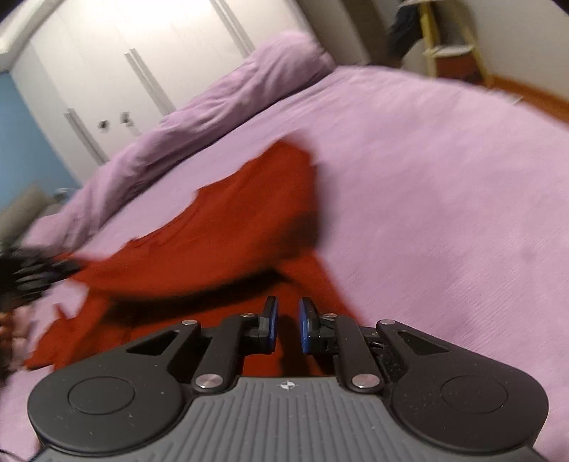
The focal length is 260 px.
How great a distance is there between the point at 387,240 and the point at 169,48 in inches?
87.50

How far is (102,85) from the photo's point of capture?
151.3 centimetres

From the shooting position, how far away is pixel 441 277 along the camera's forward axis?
0.122 metres

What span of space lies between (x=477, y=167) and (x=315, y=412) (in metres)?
0.206

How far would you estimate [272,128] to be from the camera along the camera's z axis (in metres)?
0.506

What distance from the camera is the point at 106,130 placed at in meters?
1.757

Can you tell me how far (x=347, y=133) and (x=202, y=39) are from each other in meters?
1.966

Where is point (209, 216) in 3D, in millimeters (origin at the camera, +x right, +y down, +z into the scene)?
(-97, -31, 318)

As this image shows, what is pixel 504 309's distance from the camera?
89 millimetres

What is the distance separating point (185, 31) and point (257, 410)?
89.63 inches

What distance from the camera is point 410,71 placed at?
5.600 ft

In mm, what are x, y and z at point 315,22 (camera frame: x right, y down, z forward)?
(384, -2949, 2641)

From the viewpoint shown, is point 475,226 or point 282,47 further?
point 282,47

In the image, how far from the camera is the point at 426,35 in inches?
46.63

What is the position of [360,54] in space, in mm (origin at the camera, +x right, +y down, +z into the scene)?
(1030, -2645, 2955)

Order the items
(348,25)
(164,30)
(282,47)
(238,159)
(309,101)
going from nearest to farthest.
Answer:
(238,159) < (309,101) < (282,47) < (164,30) < (348,25)

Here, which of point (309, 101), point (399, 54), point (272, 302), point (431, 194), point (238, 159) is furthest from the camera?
point (399, 54)

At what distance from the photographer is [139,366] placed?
5.6 cm

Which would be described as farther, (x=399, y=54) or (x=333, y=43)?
(x=333, y=43)

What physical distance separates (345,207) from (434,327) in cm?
13.0

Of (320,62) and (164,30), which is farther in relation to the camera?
(164,30)

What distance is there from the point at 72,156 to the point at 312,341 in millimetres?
2784

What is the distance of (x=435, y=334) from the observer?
0.340ft
